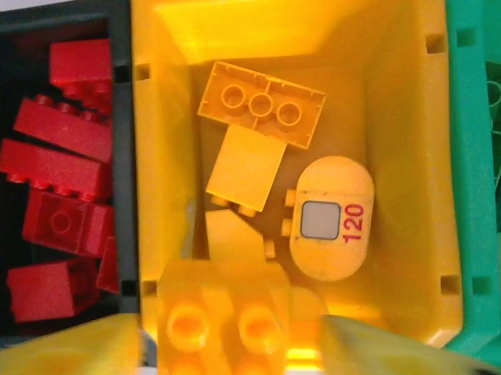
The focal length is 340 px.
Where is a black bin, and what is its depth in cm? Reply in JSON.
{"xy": [121, 129], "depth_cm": 14.2}
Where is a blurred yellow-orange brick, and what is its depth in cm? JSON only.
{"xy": [223, 348], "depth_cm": 8.8}
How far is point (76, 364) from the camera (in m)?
0.07
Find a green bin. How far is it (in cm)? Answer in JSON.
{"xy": [463, 174], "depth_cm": 12.3}
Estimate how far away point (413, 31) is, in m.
0.13
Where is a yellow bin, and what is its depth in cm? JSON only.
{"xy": [153, 174], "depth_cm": 14.0}
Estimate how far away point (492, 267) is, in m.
0.12
